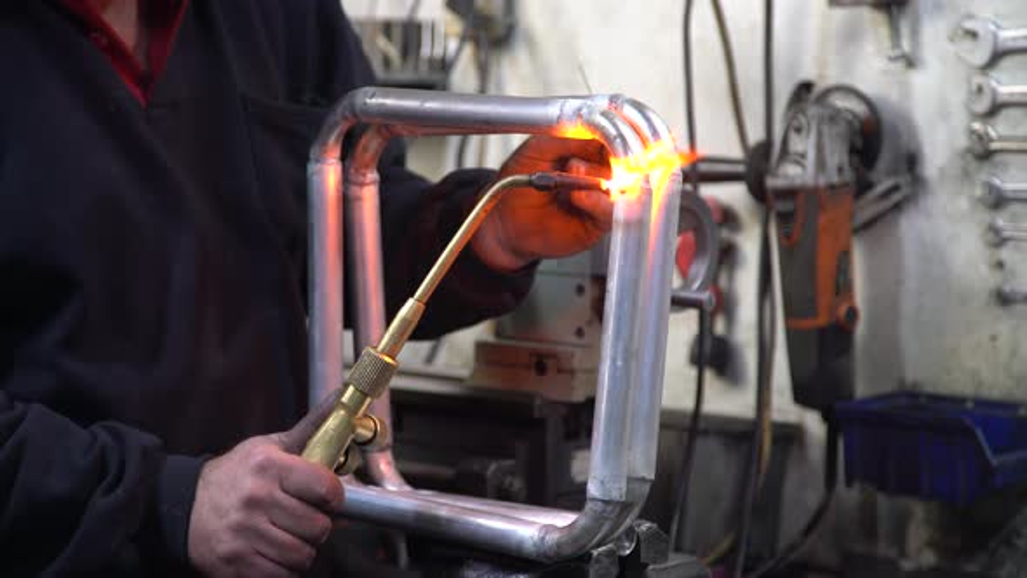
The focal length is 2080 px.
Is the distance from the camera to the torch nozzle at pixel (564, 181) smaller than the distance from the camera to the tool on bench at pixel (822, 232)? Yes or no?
yes
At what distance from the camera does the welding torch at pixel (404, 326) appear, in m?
1.52 m
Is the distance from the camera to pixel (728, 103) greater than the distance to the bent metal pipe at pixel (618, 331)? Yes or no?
yes
